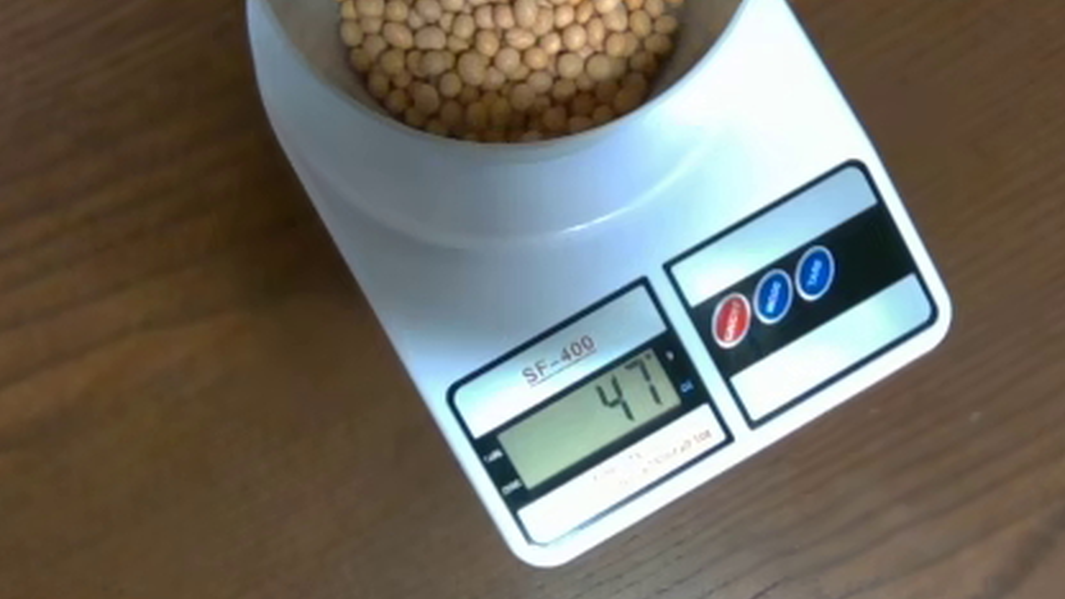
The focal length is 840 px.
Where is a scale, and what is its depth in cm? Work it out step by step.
Pixel: (625, 344)
Edges: (368, 296), (812, 46)
Apparent size = √((812 - 368)² + (296 - 46)²) = 510 px
Physical size ≈ 15.1 cm
Distance from the camera = focal length · physical size / apparent size = 840 · 15.1 / 510 = 24.9 cm
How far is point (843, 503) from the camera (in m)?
0.261
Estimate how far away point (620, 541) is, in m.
0.260
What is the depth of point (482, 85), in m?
0.220
